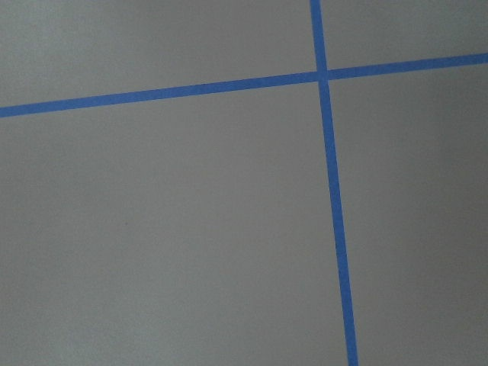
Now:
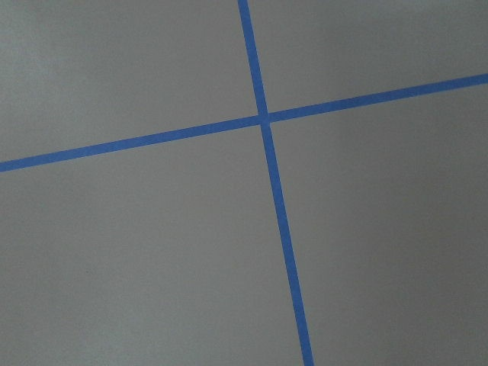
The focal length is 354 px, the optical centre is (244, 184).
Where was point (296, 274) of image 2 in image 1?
[344, 240]
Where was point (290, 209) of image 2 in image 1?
[342, 172]
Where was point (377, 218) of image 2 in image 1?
[432, 188]
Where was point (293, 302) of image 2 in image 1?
[339, 269]
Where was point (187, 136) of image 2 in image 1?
[241, 89]
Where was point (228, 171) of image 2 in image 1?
[281, 128]
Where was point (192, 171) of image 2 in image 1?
[243, 126]
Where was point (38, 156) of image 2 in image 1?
[82, 99]
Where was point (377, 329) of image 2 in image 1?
[423, 302]
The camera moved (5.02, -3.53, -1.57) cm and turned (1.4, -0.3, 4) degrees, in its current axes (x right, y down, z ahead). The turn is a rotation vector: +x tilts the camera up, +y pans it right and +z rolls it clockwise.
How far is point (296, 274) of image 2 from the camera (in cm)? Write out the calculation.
In image 1: (344, 240)
Lens distortion: small
Corrected for the turn = (344, 240) rotated by (-1.4, 0.3, -4) degrees = (350, 242)
Shift in x = 350 - 296 = 54 px
Pixels from centre = 350 - 244 = 106 px
Depth = (focal length * move right - pixels from centre * move ahead) / shift = (354 * 5.02 - 106 * (-1.57)) / 54 = (1777.08 - (-166.42)) / 54 = 1943.5 / 54 = 36.0 cm
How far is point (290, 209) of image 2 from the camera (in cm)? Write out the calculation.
In image 1: (342, 172)
Lens distortion: small
Corrected for the turn = (342, 172) rotated by (-1.4, 0.3, -4) degrees = (343, 174)
Shift in x = 343 - 290 = 53 px
Pixels from centre = 343 - 244 = 99 px
Depth = (focal length * move right - pixels from centre * move ahead) / shift = (354 * 5.02 - 99 * (-1.57)) / 53 = (1777.08 - (-155.43)) / 53 = 1932.51 / 53 = 36.5 cm
